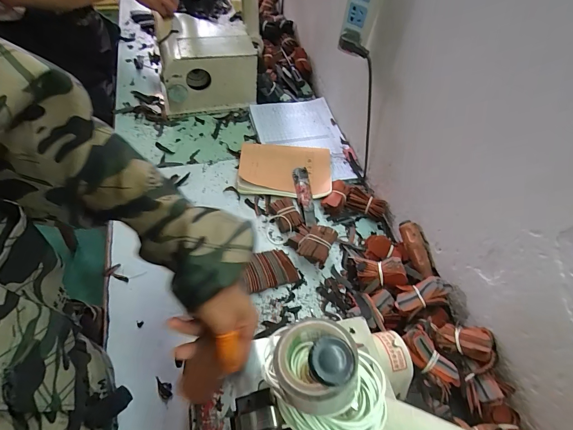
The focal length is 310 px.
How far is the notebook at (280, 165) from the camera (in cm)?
70.3
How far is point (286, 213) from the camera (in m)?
0.62
